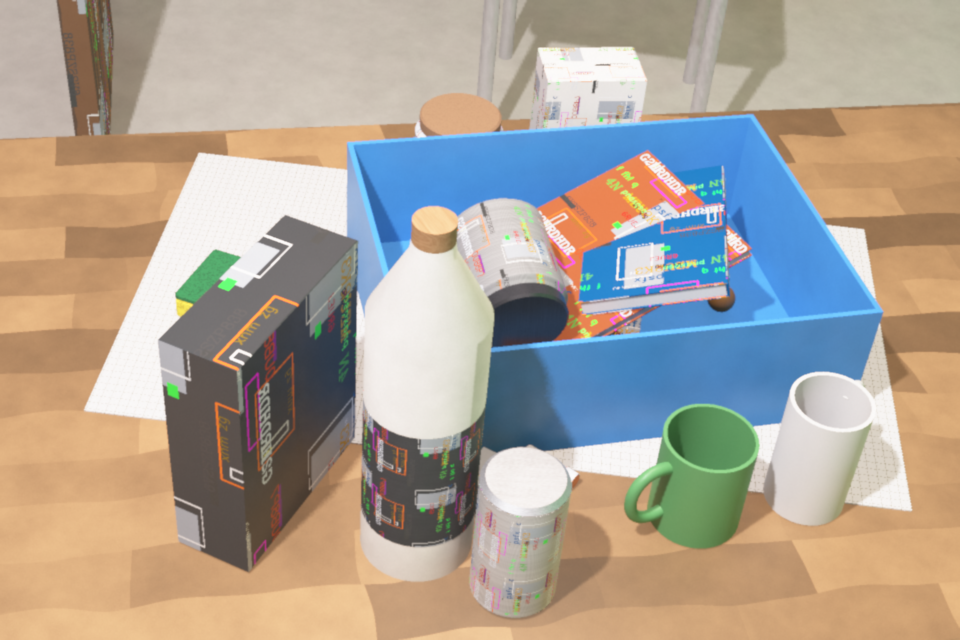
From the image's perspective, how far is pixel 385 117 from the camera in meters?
2.758

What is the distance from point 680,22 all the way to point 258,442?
2.298 metres

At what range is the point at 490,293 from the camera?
117.0cm

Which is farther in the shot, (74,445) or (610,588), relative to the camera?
(74,445)

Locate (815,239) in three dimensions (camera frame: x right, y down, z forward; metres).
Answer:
(0.300, -0.072, 1.287)

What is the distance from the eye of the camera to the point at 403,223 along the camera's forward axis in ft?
4.567

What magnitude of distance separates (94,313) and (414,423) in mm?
446

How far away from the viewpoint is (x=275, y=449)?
105.7 centimetres

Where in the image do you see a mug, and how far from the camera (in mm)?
(816, 450), 1112 mm

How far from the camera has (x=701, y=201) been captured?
130.8 centimetres

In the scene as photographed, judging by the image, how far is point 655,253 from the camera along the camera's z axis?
126.3 cm

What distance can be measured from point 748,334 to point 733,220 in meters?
0.321

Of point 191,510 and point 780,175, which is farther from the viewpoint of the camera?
point 780,175

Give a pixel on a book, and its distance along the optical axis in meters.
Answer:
(664, 256), 1.256 meters

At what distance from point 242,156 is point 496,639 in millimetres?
656

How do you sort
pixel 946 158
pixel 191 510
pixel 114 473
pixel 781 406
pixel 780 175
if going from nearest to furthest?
pixel 191 510, pixel 114 473, pixel 781 406, pixel 780 175, pixel 946 158

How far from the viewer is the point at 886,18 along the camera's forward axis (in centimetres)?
319.8

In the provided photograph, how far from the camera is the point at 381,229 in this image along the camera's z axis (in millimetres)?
1391

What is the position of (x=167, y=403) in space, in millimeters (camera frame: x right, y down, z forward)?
(-219, 59, 1008)
